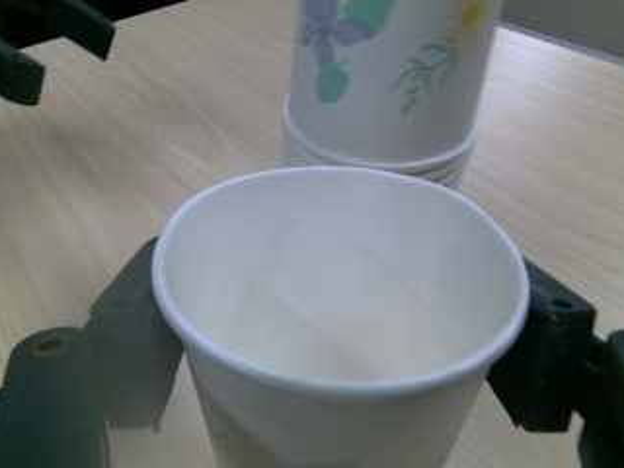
So how far is the paper cup @ x=338, y=312 from the point at x=361, y=439 (centimeters)? A rough figure will do. Number only. -> 5
So how far is the point at x=14, y=174 from the point at x=410, y=45 (centimeters)? A rough figure will do. Number only. -> 29
So how far is the point at x=180, y=199 from the point at x=117, y=361 (centimeters)? A rough figure will do. Number only. -> 22
